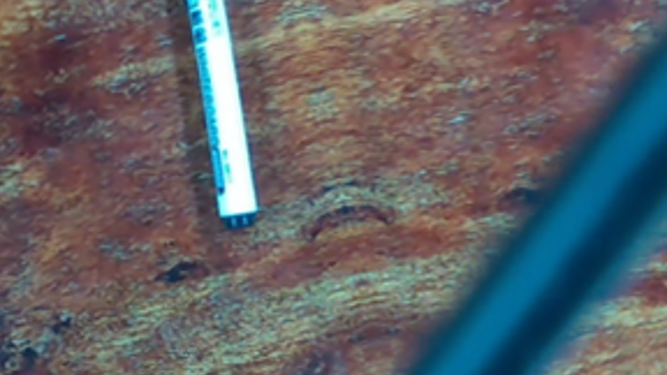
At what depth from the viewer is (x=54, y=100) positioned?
45.1cm

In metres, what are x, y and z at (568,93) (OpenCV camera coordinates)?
(0.101, -0.041, 0.468)

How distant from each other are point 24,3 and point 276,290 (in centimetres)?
16.9

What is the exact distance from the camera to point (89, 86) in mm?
452

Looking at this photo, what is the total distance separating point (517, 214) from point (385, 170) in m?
0.06

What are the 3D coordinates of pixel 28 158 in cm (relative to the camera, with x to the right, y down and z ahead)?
(-13.4, -1.3, 44.9)

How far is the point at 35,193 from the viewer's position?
1.472ft

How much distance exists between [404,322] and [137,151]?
0.452 feet

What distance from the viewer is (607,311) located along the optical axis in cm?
46.7

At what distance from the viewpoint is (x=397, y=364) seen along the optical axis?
0.46 meters

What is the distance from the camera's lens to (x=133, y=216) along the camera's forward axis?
17.78 inches

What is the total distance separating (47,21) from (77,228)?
9.2cm

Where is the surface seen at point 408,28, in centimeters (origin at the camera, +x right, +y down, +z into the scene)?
(3.3, -6.9, 46.3)

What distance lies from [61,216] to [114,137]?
4.2 centimetres

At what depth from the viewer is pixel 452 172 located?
463 mm

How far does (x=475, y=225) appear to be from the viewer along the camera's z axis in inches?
18.22

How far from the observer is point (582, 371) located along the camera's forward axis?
0.47m

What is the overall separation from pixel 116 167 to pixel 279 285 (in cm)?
8.8
